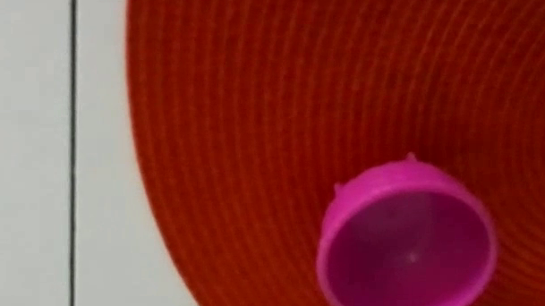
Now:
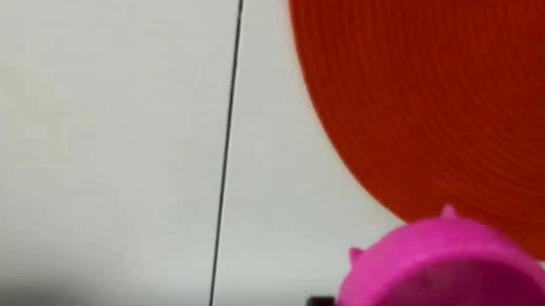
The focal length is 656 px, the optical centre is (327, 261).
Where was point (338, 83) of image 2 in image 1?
[213, 252]
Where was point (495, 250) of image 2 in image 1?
moved
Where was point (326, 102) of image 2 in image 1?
[199, 273]
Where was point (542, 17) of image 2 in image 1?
[474, 186]
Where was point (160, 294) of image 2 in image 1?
out of view
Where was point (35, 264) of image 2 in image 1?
out of view
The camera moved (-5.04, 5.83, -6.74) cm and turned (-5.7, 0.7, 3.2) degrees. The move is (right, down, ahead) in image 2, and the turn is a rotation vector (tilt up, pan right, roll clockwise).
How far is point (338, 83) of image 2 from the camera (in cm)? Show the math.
In image 1: (213, 252)
Lens distortion: small
Without the rotation = (213, 252) rotated by (5.7, -0.7, -3.2) degrees = (202, 193)
Parallax in x = 202 - 338 = -136 px
Pixels from centre = 202 - 327 = -125 px
Depth = (focal length × move right - pixels from centre × move ahead) / parallax = (656 × (-5.04) - (-125) × (-6.74)) / (-136) = (-3306.24 - 842.5) / (-136) = -4148.74 / (-136) = 30.5 cm
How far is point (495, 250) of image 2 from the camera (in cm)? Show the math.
In image 1: it moved, so can't triangulate
Estimated depth ≈ 14.9 cm
